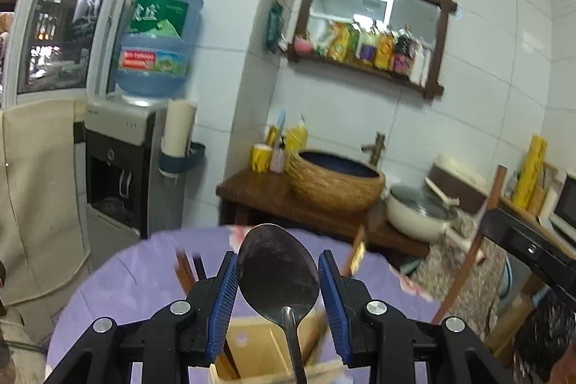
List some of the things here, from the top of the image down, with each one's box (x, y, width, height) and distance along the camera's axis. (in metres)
1. water dispenser: [85, 96, 119, 172]; 0.820 m
2. yellow soap bottle: [285, 115, 23, 43]; 1.221 m
3. yellow cup: [251, 143, 22, 30]; 1.182 m
4. woven basin sink: [287, 150, 98, 62]; 0.879 m
5. white cooking pot: [386, 185, 85, 68]; 0.796 m
6. wooden chopstick: [176, 250, 64, 129]; 0.188 m

